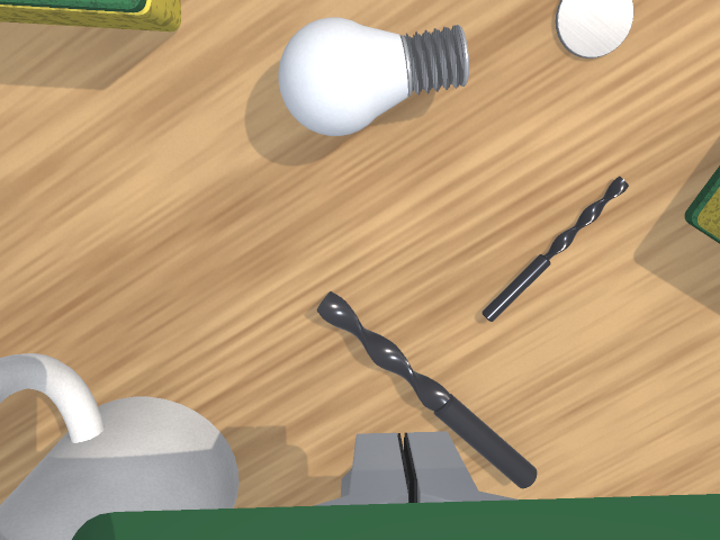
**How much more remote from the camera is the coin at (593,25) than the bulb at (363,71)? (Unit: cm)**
2.4 cm

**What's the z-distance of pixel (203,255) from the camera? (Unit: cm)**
18.3 cm

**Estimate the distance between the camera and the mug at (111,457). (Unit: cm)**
16.0 cm

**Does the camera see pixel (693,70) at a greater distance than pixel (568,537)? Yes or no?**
yes

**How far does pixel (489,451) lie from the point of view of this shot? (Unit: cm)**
19.3 cm

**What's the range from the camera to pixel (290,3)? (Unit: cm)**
16.3 cm

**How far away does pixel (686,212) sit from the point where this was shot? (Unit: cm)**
18.0 cm

